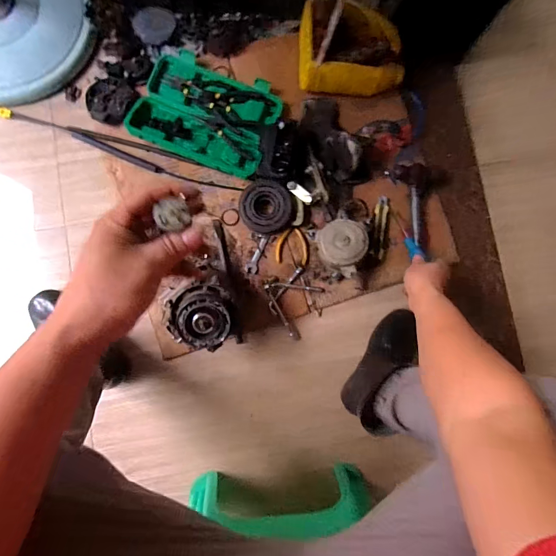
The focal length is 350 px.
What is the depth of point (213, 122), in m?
0.76
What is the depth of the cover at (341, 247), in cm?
74.1
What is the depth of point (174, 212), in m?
0.27
